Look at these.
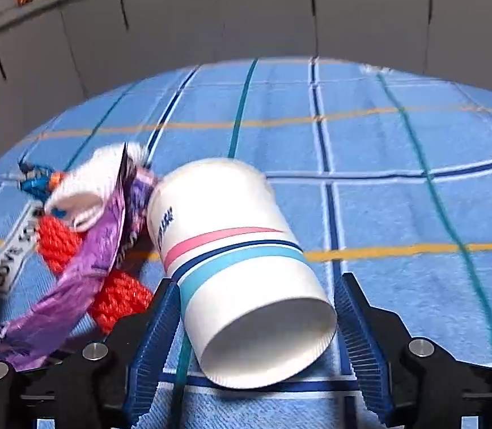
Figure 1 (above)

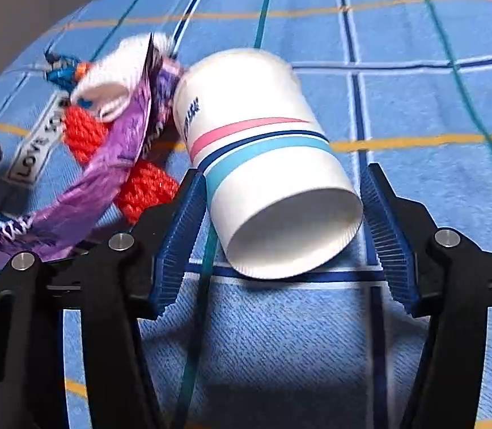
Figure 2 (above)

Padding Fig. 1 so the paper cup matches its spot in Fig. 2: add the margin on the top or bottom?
bottom
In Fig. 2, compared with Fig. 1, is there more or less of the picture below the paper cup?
more
